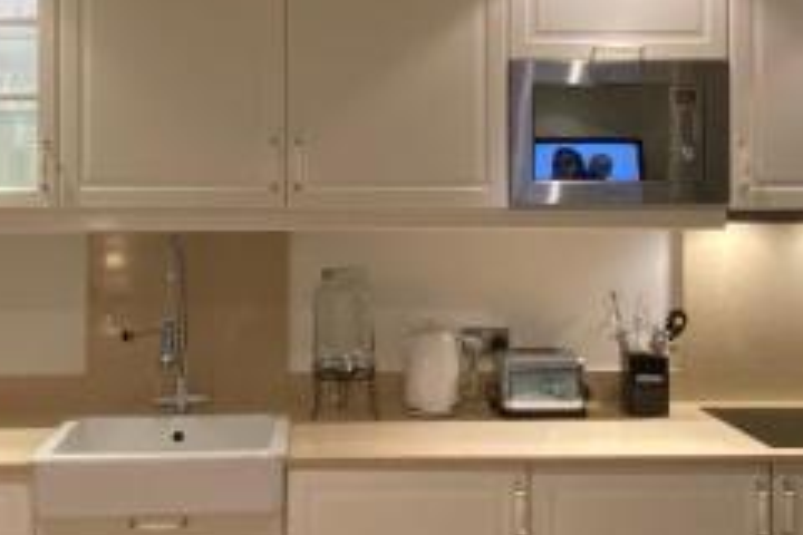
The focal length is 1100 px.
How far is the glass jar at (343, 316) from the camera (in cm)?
325.0
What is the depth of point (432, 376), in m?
3.129
